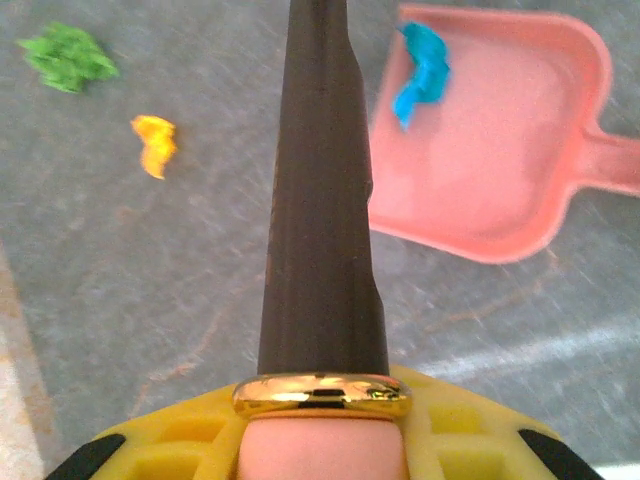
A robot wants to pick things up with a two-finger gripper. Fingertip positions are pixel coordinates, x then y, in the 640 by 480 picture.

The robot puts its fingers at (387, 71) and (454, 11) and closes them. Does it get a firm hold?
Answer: Yes

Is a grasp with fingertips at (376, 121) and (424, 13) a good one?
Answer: Yes

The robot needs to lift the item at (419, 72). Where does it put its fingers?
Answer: [[398, 61], [456, 53]]

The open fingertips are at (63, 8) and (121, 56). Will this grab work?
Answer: No

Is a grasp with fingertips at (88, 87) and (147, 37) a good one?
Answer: No

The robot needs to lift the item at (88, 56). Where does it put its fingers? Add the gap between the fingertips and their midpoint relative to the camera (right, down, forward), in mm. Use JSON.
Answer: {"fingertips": [[65, 21], [90, 93]], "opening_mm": 70, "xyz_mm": [-211, -163, 347]}

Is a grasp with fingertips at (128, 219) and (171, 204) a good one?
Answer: No

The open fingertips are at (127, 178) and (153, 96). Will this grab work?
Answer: No

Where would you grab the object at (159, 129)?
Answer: [[132, 153], [199, 128]]

